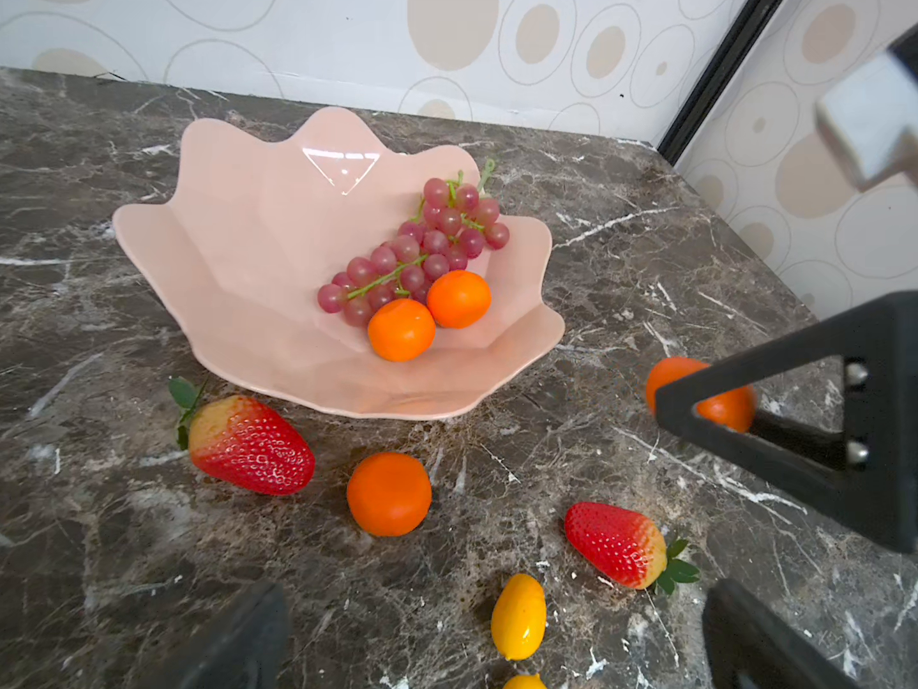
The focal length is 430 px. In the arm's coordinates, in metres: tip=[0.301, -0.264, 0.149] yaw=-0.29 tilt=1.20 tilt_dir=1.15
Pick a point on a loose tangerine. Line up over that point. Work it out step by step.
Loose tangerine: pixel (390, 495)
Where the gripper would land: (387, 686)
Error right in the picture ≈ -0.015 m
Error up in the picture ≈ 0.070 m
Picture right, in the arm's axes = (cos(yaw), sin(yaw)) = (cos(-0.29), sin(-0.29)) = (0.958, -0.286)
Picture up, in the arm's axes = (-sin(yaw), cos(yaw)) = (0.286, 0.958)
Move = error right * picture right + error up * picture up = -0.015 * (0.958, -0.286) + 0.070 * (0.286, 0.958) = (0.006, 0.071) m
Target = tip + move = (0.301, -0.264) + (0.006, 0.071) = (0.307, -0.193) m
Length of the move = sqrt(0.006^2 + 0.071^2) = 0.071 m
Lined up already (within 0.02 m)? 0.071 >= 0.02, so no
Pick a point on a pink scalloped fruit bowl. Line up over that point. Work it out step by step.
Pink scalloped fruit bowl: pixel (256, 246)
Where the gripper would land: (387, 686)
Error right in the picture ≈ -0.124 m
Error up in the picture ≈ 0.221 m
Picture right, in the arm's axes = (cos(yaw), sin(yaw)) = (cos(-0.29), sin(-0.29)) = (0.958, -0.286)
Picture up, in the arm's axes = (-sin(yaw), cos(yaw)) = (0.286, 0.958)
Move = error right * picture right + error up * picture up = -0.124 * (0.958, -0.286) + 0.221 * (0.286, 0.958) = (-0.056, 0.247) m
Target = tip + move = (0.301, -0.264) + (-0.056, 0.247) = (0.245, -0.017) m
Length of the move = sqrt((-0.056)^2 + 0.247^2) = 0.253 m
Lined up already (within 0.02 m)? 0.253 >= 0.02, so no
